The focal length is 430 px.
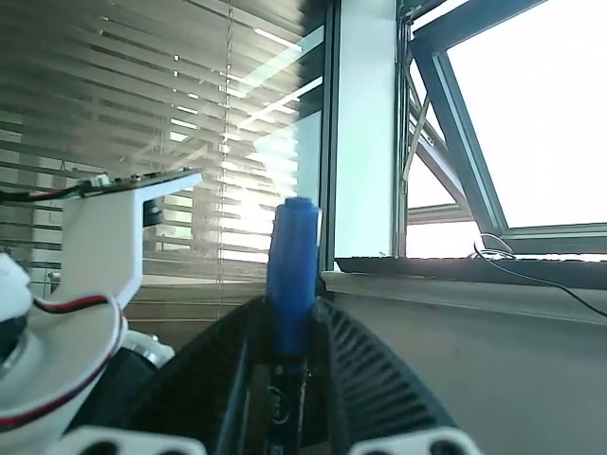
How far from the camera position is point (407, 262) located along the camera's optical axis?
51.7 centimetres

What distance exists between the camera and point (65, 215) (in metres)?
0.145

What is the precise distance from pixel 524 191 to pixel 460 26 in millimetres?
336

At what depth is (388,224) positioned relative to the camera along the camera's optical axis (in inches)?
31.44

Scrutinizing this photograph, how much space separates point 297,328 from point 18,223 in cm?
52.4

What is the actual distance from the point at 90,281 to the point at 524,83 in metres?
0.813

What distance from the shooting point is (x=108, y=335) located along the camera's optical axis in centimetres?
11.6

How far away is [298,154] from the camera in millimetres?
737

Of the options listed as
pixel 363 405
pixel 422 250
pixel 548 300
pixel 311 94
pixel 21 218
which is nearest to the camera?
pixel 363 405

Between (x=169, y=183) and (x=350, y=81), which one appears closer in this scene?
(x=169, y=183)

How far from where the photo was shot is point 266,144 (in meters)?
0.704

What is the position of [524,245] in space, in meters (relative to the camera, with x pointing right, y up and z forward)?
(0.418, -0.034, 0.859)

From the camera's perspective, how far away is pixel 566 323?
399 millimetres

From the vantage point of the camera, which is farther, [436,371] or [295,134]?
[295,134]

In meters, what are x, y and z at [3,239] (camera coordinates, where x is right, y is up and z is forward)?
(-0.366, -0.013, 0.503)

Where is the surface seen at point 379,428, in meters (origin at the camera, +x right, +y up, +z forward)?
(0.012, -0.037, 0.079)

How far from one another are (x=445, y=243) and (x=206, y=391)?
3.822 feet

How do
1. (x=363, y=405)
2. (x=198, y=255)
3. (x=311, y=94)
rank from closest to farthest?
(x=363, y=405)
(x=198, y=255)
(x=311, y=94)

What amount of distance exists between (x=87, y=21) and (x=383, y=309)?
1.810ft

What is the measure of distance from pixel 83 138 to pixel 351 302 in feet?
1.445

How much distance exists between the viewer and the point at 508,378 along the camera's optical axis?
45.1cm

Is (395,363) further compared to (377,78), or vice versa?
(377,78)

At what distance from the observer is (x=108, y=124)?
0.572 meters
